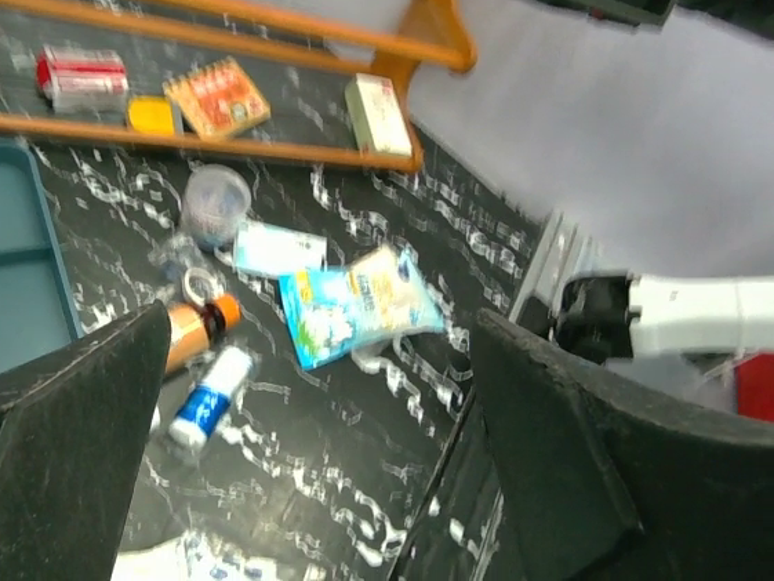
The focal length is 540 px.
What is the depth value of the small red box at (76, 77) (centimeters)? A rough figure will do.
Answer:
51 cm or so.
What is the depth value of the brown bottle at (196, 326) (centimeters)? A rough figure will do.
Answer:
43 cm or so.
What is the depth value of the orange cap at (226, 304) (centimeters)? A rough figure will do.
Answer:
46 cm or so.
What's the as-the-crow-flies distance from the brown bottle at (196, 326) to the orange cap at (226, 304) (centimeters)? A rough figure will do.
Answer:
About 4 cm apart.
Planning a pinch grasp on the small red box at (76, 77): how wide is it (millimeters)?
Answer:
57 mm wide.
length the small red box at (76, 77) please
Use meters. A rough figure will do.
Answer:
Probably 0.08 m.
